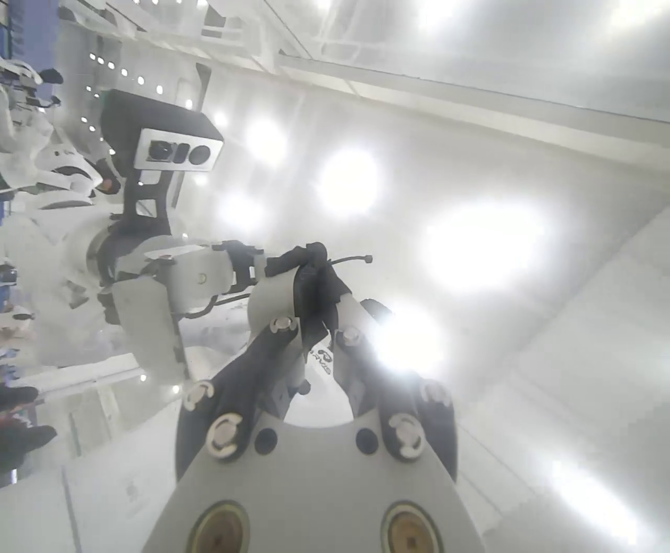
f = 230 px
Query: what's the real distance point (x=422, y=134) to point (x=133, y=327)
a. 5.19 m
b. 8.55 m
c. 14.10 m
Result: a.
Query: what's the real distance point (x=437, y=342) to point (x=427, y=214)
a. 2.60 m
b. 1.56 m
c. 0.56 m
d. 0.93 m
Result: a.
Query: what's the real distance point (x=381, y=445) to point (x=187, y=222)
a. 6.58 m
b. 3.51 m
Result: a.
Query: Quick one: depth of point (x=437, y=208)?
a. 4.34 m
b. 10.45 m
c. 6.73 m
Result: a.
